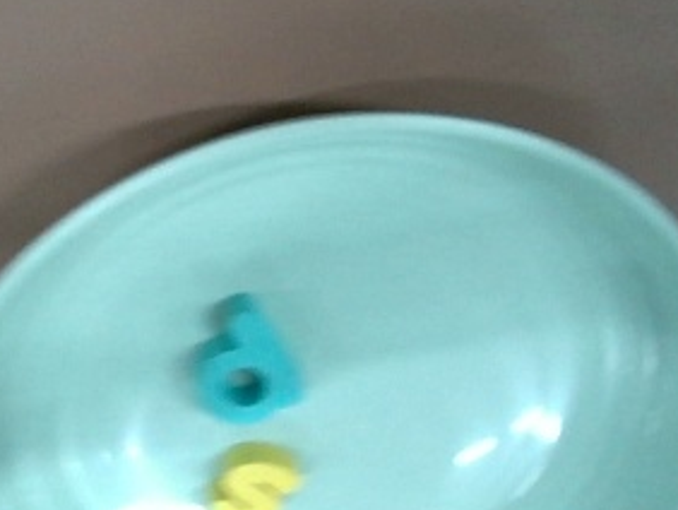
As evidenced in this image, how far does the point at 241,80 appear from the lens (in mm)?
197

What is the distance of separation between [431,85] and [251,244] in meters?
0.053

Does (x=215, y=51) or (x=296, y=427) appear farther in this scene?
(x=296, y=427)

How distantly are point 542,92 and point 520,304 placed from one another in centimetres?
5.3

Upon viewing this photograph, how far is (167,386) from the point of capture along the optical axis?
0.744ft

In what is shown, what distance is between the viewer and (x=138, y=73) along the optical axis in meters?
0.192

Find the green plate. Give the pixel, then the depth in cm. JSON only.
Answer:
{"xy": [580, 491], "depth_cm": 26.6}

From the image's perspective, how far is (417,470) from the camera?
0.847ft

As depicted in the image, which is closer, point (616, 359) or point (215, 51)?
point (215, 51)

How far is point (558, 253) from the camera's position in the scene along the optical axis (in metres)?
0.224

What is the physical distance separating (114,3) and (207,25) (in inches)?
0.75

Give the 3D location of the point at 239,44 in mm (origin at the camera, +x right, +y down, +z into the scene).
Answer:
(-21, -43, 193)

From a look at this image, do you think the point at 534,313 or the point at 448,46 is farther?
the point at 534,313

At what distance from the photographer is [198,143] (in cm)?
20.3

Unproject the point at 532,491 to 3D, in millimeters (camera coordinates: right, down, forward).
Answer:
(55, 68, 268)

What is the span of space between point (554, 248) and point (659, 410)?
0.060 m

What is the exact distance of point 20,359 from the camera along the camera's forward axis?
0.689 ft

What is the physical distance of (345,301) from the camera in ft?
0.736
